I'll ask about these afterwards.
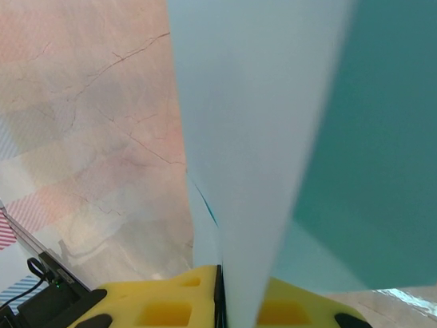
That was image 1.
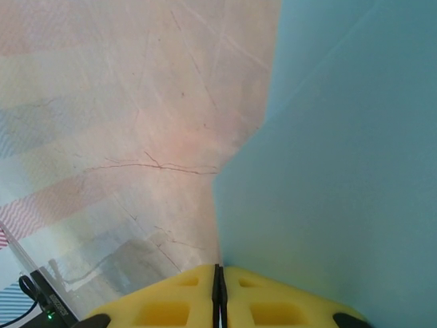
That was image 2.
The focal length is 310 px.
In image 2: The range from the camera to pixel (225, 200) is 80 mm.
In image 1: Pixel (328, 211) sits 92 mm from the camera.
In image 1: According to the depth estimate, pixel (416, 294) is 91 mm from the camera.
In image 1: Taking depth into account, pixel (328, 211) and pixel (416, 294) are 35 mm apart.
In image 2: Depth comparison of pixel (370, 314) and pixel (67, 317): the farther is pixel (67, 317).
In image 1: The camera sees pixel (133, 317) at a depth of 62 mm.
